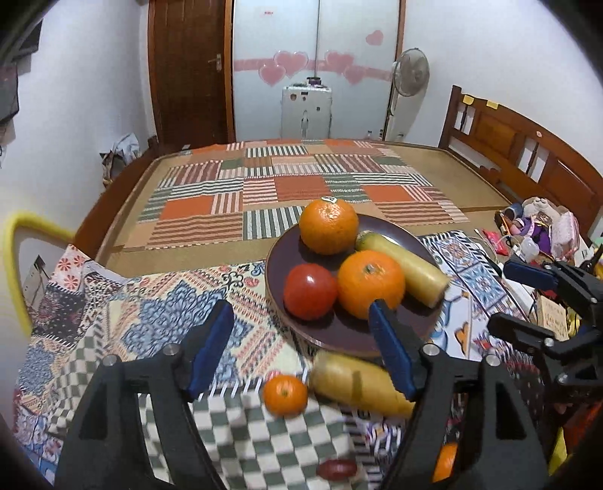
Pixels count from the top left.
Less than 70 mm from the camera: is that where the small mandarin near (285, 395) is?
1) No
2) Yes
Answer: 1) No
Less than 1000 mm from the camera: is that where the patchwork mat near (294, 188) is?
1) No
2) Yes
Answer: 2) Yes
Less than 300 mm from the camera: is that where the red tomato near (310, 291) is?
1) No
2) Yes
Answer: 2) Yes
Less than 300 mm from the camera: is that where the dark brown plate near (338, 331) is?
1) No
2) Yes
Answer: 2) Yes
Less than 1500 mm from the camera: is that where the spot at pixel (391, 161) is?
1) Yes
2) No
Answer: 1) Yes
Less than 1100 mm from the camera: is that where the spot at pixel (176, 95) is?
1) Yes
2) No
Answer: 2) No
